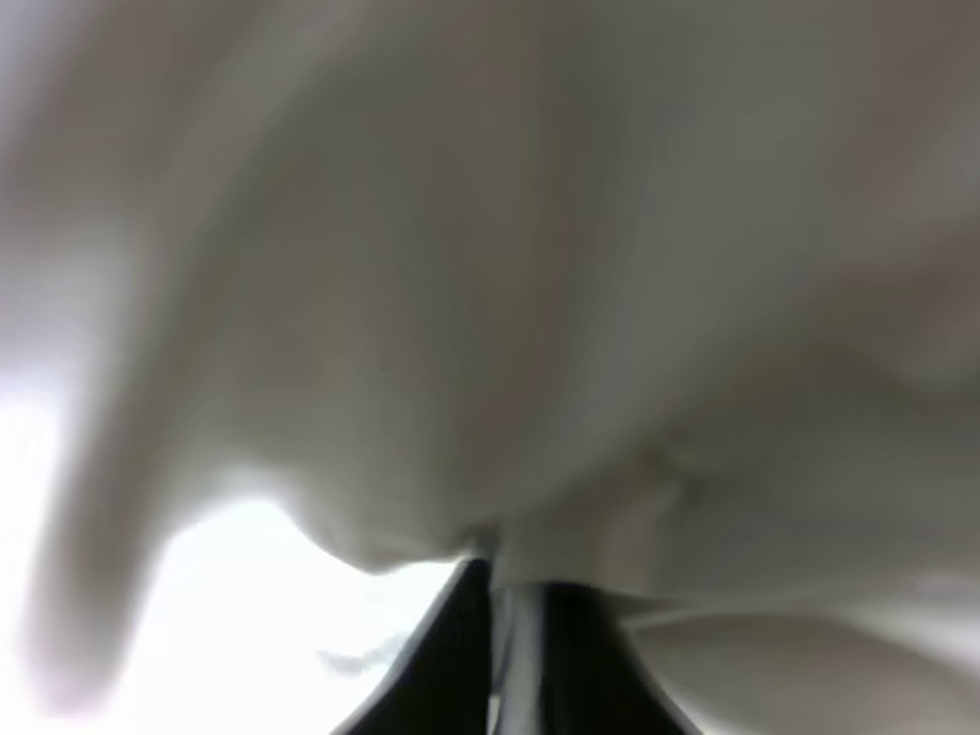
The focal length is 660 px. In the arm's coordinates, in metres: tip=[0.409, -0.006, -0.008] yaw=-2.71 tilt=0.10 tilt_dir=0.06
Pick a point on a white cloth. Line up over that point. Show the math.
White cloth: pixel (668, 286)
Going straight down, the gripper lands at: (524, 560)
Offset right in the picture: about 0.019 m
Offset up in the picture: about 0.045 m
Picture right, in the arm's axes = (cos(yaw), sin(yaw)) = (cos(-2.71), sin(-2.71)) = (-0.908, -0.418)
Picture up, in the arm's axes = (-sin(yaw), cos(yaw)) = (0.418, -0.908)
Move = offset right * picture right + offset up * picture up = 0.019 * (-0.908, -0.418) + 0.045 * (0.418, -0.908) = (0.002, -0.049) m
Goal = tip + move = (0.409, -0.006) + (0.002, -0.049) = (0.411, -0.055) m
Distance to move = sqrt(0.002^2 + (-0.049)^2) = 0.049 m
Lined up to begin with (within 0.02 m)? 0.049 >= 0.02, so no
